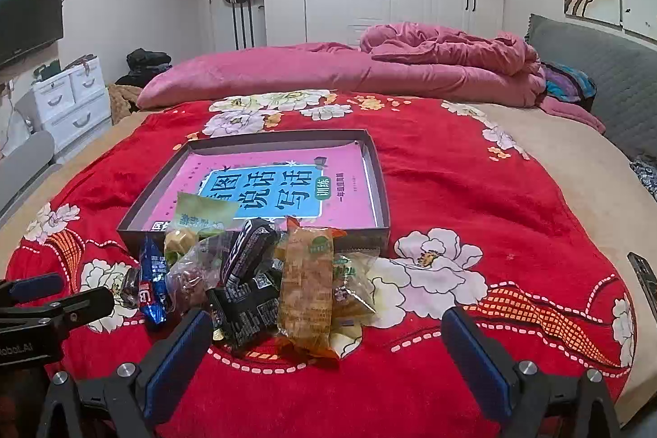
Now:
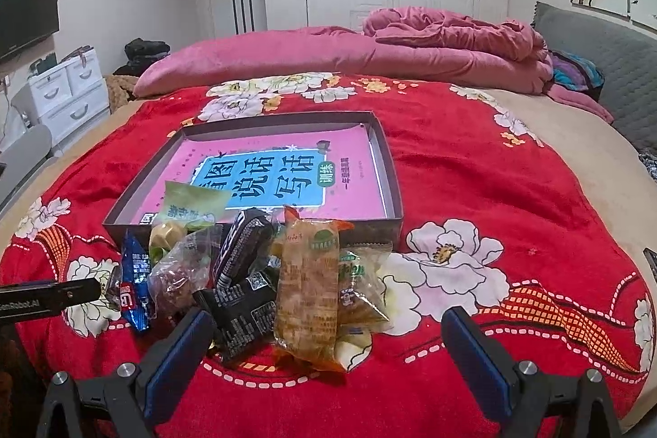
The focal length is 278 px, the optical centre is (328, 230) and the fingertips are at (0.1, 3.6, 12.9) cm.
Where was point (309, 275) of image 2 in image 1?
[308, 274]
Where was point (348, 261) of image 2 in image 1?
[341, 264]
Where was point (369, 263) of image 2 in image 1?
[360, 266]
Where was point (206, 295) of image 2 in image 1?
[217, 292]
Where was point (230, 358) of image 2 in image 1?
[237, 347]
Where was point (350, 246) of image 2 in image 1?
[343, 252]
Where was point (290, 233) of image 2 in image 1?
[291, 239]
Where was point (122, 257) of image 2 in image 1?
[141, 258]
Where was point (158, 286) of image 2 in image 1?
[176, 283]
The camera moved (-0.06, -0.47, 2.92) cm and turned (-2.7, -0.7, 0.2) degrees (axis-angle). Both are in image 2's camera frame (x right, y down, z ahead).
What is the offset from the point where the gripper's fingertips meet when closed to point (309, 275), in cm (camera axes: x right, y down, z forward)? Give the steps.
In image 1: (308, 274)
Lens distortion: small
With the camera's turn undone = (308, 274) rotated by (2.7, 0.7, -0.2) degrees = (312, 261)
Shift in y = 261 - 275 = -14 px
Pixels from centre = 261 - 230 = 31 px
Depth = (focal length * move down - pixels from centre * move ahead) / shift = (278 * (-0.47) - 31 * 2.92) / (-14) = (-130.66 - 90.52) / (-14) = -221.18 / (-14) = 15.8 cm
Right of the camera = (x - centre x) * depth / focal length = (309 - 328) * 15.8 / 278 = -1.1 cm
Down from the camera = (y - centre y) * depth / focal length = (275 - 230) * 15.8 / 278 = 2.6 cm
From the fingertips = (right, down, depth) - fingertips = (-1.1, 2.6, 15.8) - (0.1, 3.6, 12.9) = (-1.2, -1.0, 2.9) cm
Between the fingers? no
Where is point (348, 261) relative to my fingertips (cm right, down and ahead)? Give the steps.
In image 1: (341, 264)
Lens distortion: small
With the camera's turn undone = (341, 264) rotated by (2.7, 0.7, -0.2) degrees = (344, 251)
Shift in y = 251 - 261 = -10 px
Pixels from centre = 251 - 230 = 21 px
Depth = (focal length * move down - pixels from centre * move ahead) / shift = (278 * (-0.47) - 21 * 2.92) / (-10) = (-130.66 - 61.32) / (-10) = -191.98 / (-10) = 19.2 cm
Right of the camera = (x - centre x) * depth / focal length = (348 - 328) * 19.2 / 278 = 1.4 cm
Down from the camera = (y - centre y) * depth / focal length = (261 - 230) * 19.2 / 278 = 2.1 cm
From the fingertips = (right, down, depth) - fingertips = (1.4, 2.1, 19.2) - (0.1, 3.6, 12.9) = (1.3, -1.5, 6.3) cm
Between the fingers? no
